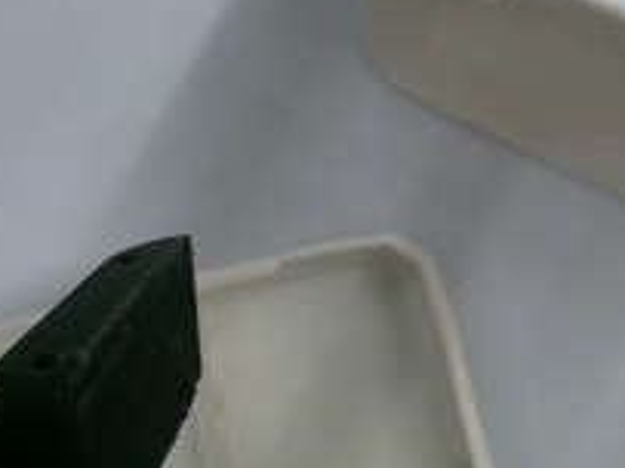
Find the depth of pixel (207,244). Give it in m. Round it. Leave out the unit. 0.26
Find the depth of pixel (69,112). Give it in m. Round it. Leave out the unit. 0.27
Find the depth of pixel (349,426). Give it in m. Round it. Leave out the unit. 0.24
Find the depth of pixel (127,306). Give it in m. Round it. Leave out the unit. 0.08
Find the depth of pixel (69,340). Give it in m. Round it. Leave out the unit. 0.07
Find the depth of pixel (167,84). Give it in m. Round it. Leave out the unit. 0.27
